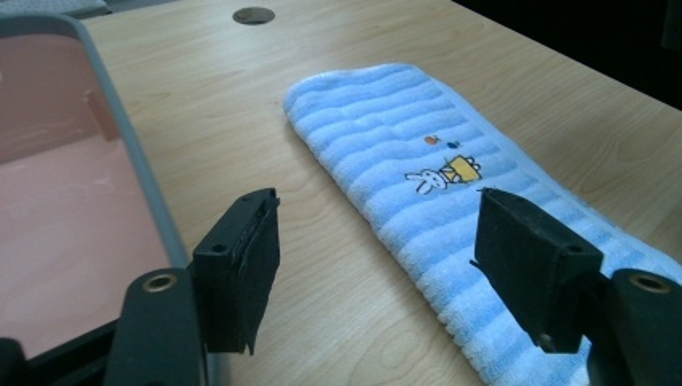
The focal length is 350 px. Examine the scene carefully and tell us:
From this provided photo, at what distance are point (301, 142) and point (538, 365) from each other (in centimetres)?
20.5

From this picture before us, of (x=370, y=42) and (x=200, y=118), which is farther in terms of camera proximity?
(x=370, y=42)

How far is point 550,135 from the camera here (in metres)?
0.292

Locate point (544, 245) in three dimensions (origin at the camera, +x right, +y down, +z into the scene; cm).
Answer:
(4.3, 1.1, 7.3)

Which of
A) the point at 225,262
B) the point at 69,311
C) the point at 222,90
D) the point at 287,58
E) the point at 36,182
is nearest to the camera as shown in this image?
the point at 225,262

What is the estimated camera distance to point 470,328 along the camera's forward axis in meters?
0.169

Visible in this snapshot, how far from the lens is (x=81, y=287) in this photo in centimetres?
18.9

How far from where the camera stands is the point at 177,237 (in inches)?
4.42

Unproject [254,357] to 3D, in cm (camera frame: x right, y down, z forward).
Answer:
(-4.3, 8.1, 17.2)

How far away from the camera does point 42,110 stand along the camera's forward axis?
23.2 cm

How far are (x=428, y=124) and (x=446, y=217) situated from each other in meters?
0.090

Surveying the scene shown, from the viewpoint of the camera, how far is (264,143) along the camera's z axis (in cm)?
27.0

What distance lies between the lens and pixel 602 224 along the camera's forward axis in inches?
8.36

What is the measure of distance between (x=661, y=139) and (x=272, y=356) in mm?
355

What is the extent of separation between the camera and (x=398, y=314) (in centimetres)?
18.9

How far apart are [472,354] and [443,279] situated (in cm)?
3.8

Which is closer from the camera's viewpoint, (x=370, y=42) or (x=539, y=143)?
(x=539, y=143)
